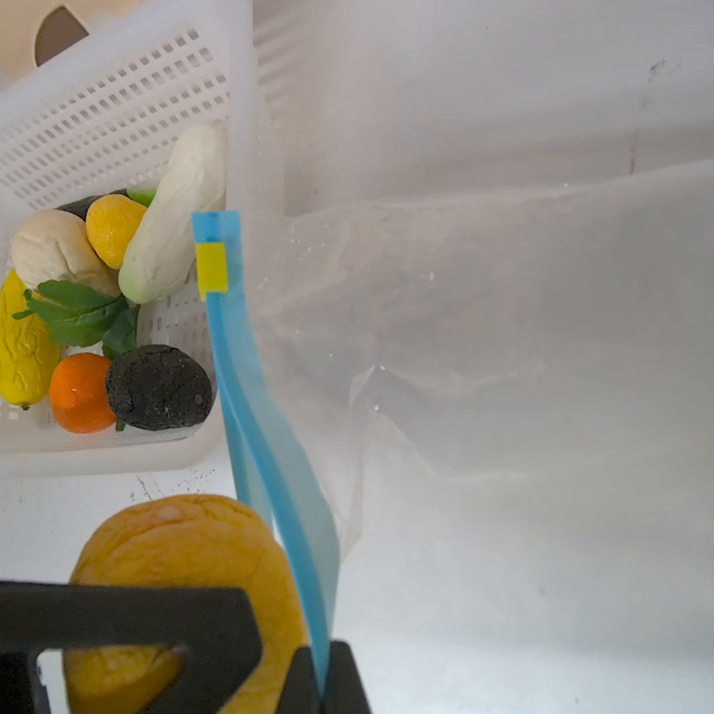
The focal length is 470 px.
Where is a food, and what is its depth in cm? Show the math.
Location: (64, 258)
Endpoints: (64, 280), (70, 213)
Span in the image = √((70 − 64)² + (280 − 213)²) = 67 px
Physical span ≈ 5.4 cm
Distance from the camera = focal length × physical span ÷ span in the image = 470 × 5.4 ÷ 67 = 37.9 cm
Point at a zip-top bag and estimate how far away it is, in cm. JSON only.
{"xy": [538, 431], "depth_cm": 24.9}
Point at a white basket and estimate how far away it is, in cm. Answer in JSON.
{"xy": [84, 123], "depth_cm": 32.2}
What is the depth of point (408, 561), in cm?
27.0
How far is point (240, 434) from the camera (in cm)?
11.7
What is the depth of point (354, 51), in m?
0.340
